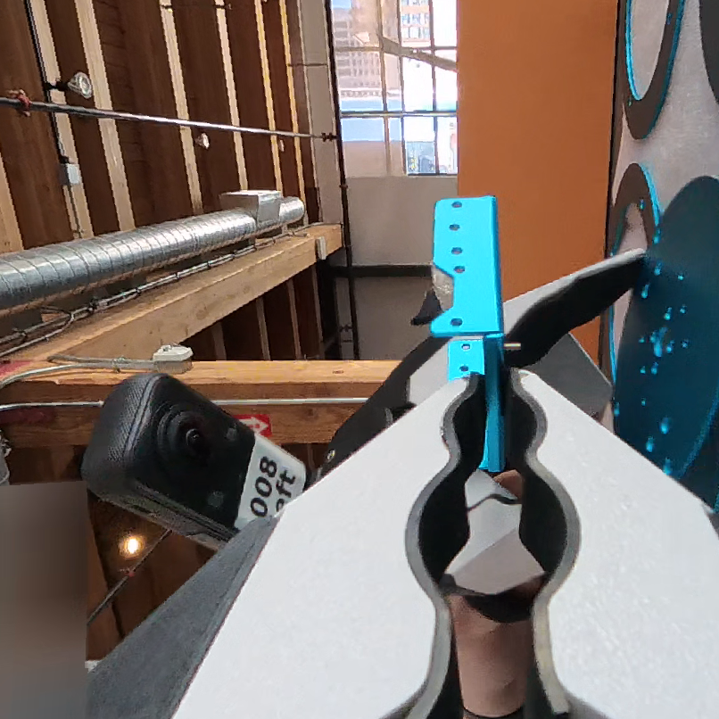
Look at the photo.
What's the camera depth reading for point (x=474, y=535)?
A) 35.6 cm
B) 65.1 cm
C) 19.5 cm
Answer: C) 19.5 cm
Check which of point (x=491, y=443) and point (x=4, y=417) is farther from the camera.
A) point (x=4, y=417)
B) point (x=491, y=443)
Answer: A) point (x=4, y=417)
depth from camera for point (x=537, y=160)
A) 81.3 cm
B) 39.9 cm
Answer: B) 39.9 cm
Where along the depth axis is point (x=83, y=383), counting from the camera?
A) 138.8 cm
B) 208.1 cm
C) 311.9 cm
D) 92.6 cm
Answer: C) 311.9 cm
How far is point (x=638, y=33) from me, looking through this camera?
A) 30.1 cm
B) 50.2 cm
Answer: A) 30.1 cm
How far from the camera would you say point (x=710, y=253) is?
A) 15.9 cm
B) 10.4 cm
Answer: A) 15.9 cm
